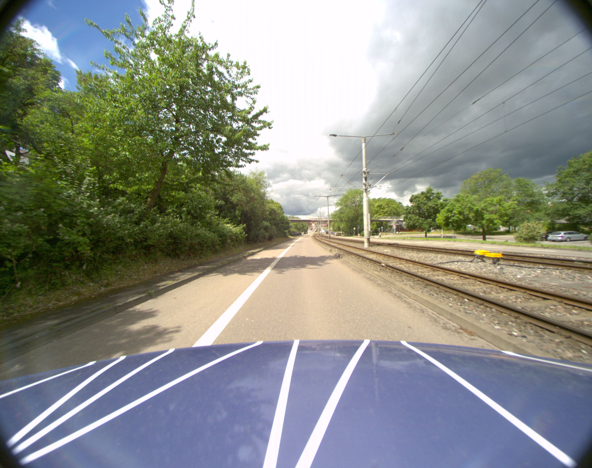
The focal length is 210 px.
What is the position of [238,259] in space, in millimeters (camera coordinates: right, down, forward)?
(-3828, 1460, 13468)

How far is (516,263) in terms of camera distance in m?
8.26

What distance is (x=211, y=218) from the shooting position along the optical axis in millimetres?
15856

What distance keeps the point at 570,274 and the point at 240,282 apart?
10807 mm

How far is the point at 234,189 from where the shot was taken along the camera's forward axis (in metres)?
22.1

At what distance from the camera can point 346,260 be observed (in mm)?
11291

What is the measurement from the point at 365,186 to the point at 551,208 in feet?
119

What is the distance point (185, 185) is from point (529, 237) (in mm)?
36212

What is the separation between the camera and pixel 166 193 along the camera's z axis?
32.5 feet

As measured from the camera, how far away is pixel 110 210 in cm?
775

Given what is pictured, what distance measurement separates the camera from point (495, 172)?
47.1 m

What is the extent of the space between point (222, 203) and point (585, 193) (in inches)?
1965

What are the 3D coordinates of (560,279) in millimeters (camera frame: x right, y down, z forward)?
(7691, 1245, 6071)

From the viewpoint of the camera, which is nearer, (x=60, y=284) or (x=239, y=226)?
(x=60, y=284)

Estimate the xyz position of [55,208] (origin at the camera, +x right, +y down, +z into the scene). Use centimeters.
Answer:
(-534, -60, 459)

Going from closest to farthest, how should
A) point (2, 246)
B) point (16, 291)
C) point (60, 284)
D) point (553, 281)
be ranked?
1. point (2, 246)
2. point (16, 291)
3. point (60, 284)
4. point (553, 281)

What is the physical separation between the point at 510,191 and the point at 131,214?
2483 inches

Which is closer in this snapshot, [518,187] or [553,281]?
[553,281]

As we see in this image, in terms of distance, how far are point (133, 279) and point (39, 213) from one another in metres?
3.14

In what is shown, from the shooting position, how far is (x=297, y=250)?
2074 cm

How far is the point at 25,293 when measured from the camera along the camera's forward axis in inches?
178

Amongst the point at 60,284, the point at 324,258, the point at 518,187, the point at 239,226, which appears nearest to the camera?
the point at 60,284

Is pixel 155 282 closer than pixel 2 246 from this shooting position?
No
